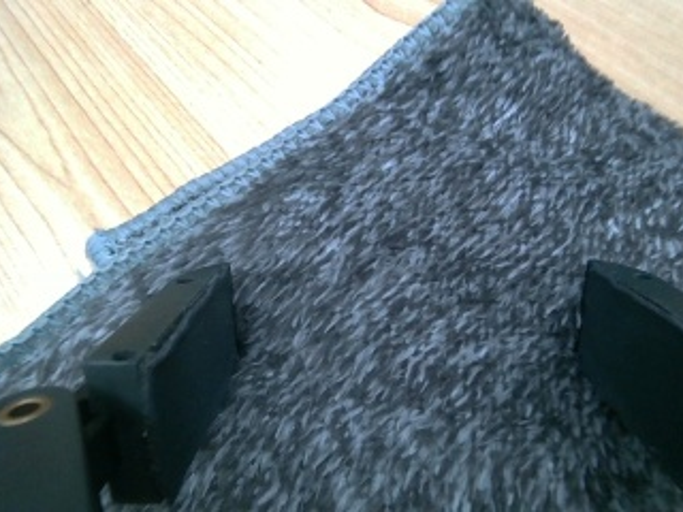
(1) What distance is there between the spot at (227, 344) and the spot at (58, 361) in m?
Solution: 0.033 m
(2) The spot at (511, 478) — depth in m?
Solution: 0.081 m
(3) Can you see whether the spot at (658, 380) or the spot at (244, 99) is farther from the camera?
Solution: The spot at (244, 99)
(4) Estimate depth: the spot at (385, 346). Use m.
Solution: 0.091 m
